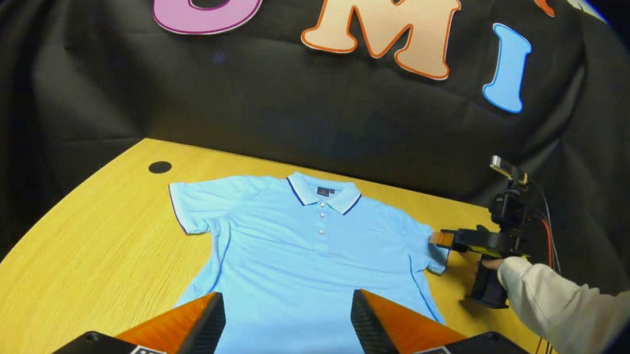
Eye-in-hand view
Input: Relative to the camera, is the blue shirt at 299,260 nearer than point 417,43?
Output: yes
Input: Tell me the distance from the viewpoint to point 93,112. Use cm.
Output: I'd estimate 45.8 cm.
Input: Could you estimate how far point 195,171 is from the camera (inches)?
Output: It's 19.4 in away.
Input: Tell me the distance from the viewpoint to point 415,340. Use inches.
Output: Its depth is about 3.3 in.
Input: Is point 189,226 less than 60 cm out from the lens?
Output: yes
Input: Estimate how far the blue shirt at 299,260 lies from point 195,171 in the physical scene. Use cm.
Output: Around 31.2 cm, point to point.
